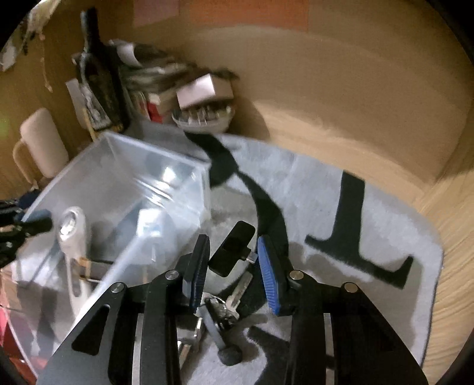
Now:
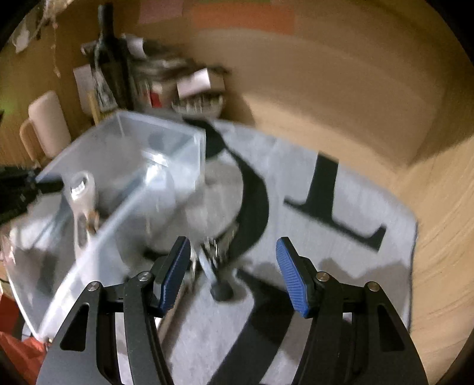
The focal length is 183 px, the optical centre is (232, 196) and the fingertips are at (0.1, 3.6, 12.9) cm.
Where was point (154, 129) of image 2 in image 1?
[147, 155]
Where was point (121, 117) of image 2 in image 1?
[110, 139]
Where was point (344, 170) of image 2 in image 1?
[372, 192]
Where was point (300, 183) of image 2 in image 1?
[324, 213]
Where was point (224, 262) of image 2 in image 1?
[233, 320]
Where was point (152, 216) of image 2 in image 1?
[150, 265]
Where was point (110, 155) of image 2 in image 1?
[103, 183]
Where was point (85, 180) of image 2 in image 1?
[74, 218]
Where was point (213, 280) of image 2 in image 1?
[220, 344]
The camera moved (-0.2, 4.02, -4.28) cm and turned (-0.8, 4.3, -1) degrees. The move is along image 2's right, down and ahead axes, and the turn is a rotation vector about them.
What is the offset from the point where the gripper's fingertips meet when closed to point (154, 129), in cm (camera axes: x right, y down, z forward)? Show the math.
Match in image 1: (147, 155)
Lens distortion: too large to triangulate
Depth ≈ 20.9 cm
Right of the camera ≈ -10.0 cm
Down from the camera ≈ -8.6 cm
Offset = (right, down, depth) - fingertips = (-10.0, -8.6, 20.9) - (0.1, 3.6, 12.9) = (-10.1, -12.2, 8.0) cm
Between the fingers? no
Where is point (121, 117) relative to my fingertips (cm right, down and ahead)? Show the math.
Match in image 1: (110, 139)
Lens distortion: large, but it has little effect on this depth
Corrected for the turn = (110, 139) rotated by (0.8, -4.3, 1) degrees = (90, 131)
Shift in x = 90 - 121 = -31 px
Pixels from centre = 90 - 232 = -142 px
Depth = (focal length * move right - pixels from centre * move ahead) / shift = (183 * (-0.2) - (-142) * (-4.28)) / (-31) = (-36.6 - 607.76) / (-31) = -644.36 / (-31) = 20.8 cm
Right of the camera ≈ -15.9 cm
Down from the camera ≈ -11.3 cm
Offset = (right, down, depth) - fingertips = (-15.9, -11.3, 20.8) - (0.1, 3.6, 12.9) = (-16.0, -14.9, 7.9) cm
Between the fingers? no
